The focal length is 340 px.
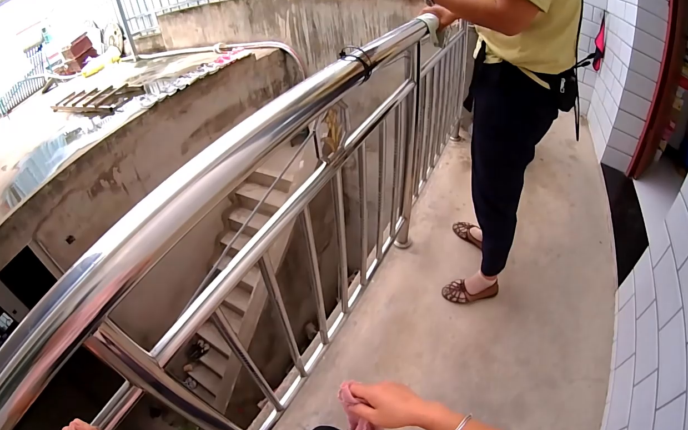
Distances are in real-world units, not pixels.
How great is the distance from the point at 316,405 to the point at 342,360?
19.6 centimetres

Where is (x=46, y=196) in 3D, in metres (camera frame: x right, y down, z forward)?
(-2.217, -0.204, 1.860)

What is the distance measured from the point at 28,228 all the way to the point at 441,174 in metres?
2.916

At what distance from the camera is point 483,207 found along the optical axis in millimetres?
1064

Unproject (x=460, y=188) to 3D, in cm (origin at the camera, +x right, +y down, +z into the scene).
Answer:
(65.9, -15.7, 185.0)

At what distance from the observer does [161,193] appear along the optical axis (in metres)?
0.325

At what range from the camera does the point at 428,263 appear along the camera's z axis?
1.428 meters

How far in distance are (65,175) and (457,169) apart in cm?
283.7

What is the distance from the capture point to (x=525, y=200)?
65.13 inches

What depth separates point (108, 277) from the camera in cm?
26.2

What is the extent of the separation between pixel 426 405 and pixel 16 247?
2909mm

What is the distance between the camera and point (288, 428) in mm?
933

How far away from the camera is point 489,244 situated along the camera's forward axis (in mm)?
1151

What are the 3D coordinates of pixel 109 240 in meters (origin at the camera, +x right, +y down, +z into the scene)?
(-0.226, 0.020, 0.276)

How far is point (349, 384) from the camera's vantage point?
482 mm

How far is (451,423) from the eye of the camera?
381mm
